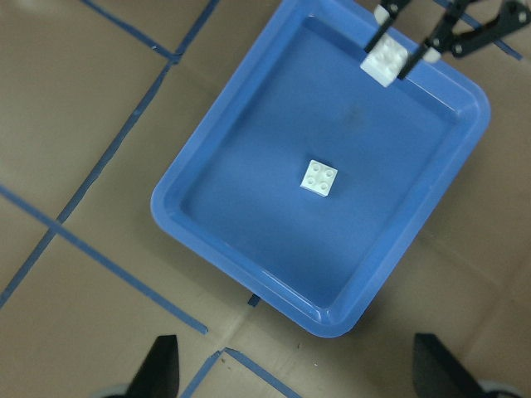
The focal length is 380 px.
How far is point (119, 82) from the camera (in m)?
0.456
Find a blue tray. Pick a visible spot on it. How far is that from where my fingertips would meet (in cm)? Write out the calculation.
Where the fingertips would meet: pixel (297, 338), depth ~ 16.0 cm
Blue tray: pixel (299, 103), depth ~ 45.7 cm
Forward = object depth - fingertip depth = 45.7 - 16.0 = 29.7 cm
Right of the fingertips ~ 2.6 cm
Down from the fingertips ~ -17.3 cm
Straight-line distance = sqrt(forward**2 + right**2 + down**2) = sqrt(29.7**2 + 2.6**2 + (-17.3)**2) = 34.5 cm
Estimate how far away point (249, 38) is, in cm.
46.0
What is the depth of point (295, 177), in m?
0.455
